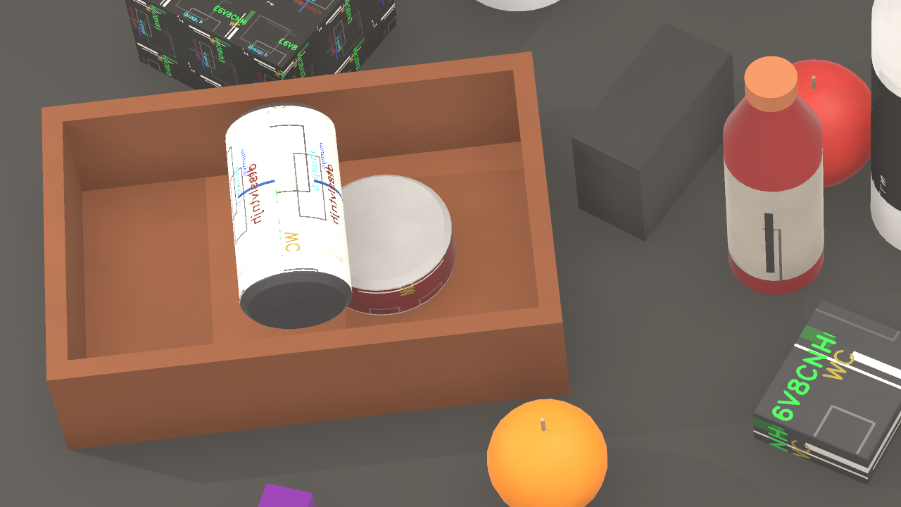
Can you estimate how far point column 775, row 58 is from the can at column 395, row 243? Roughly 0.9 ft.
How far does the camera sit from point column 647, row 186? Roughly 7.4 ft.
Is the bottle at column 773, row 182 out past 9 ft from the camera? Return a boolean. False
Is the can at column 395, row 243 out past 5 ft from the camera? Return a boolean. True
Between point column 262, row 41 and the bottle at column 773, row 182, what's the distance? Roughly 1.1 ft.
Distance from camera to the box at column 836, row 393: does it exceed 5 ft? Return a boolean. True
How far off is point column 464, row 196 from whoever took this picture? Roughly 7.7 ft.
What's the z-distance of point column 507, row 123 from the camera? Roughly 7.7 ft.
